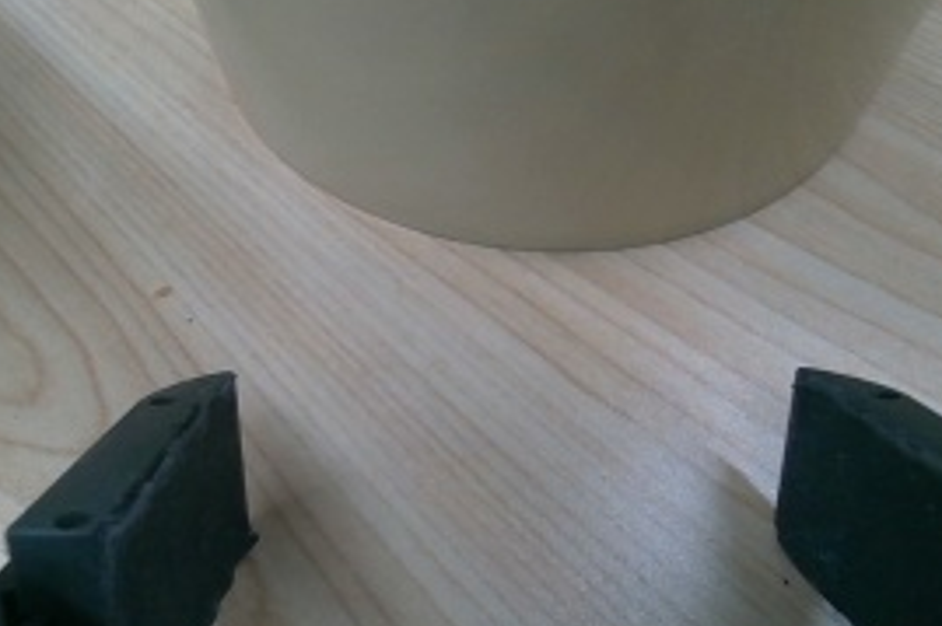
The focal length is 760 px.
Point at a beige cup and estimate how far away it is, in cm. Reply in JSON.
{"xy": [569, 96], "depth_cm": 9.9}
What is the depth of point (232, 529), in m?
0.090
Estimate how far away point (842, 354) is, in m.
0.117
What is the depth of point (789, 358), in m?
0.117
